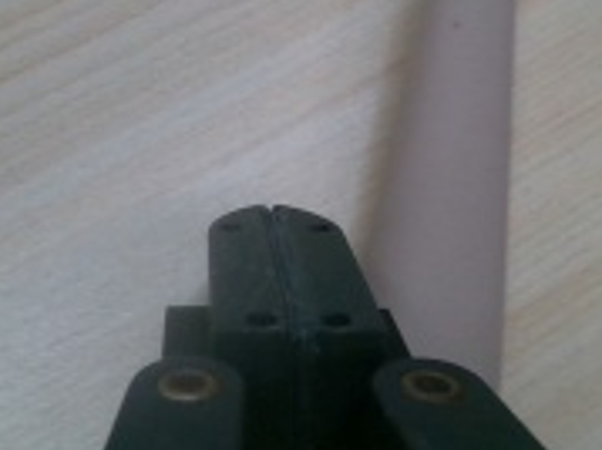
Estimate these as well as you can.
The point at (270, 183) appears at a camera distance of 13 cm.
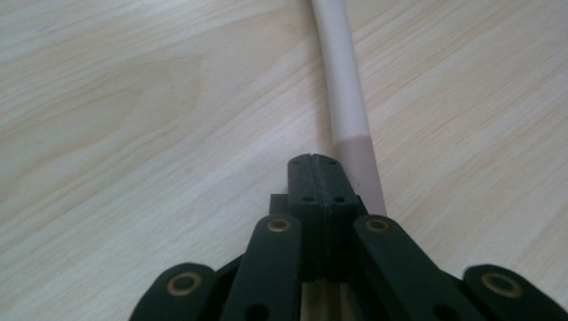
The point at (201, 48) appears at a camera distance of 14 cm.
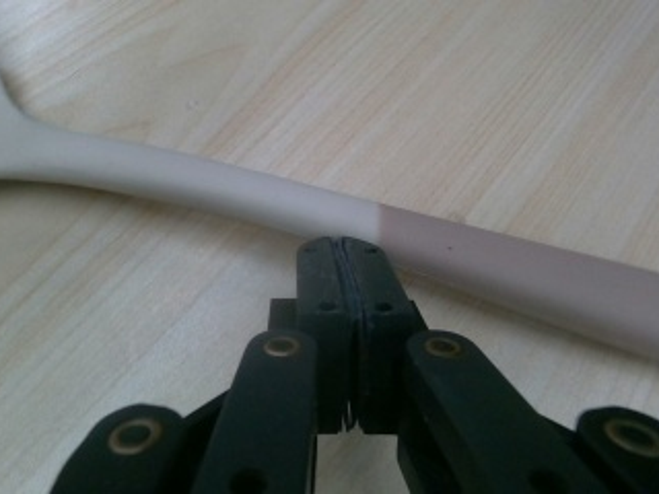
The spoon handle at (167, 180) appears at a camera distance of 11 cm.
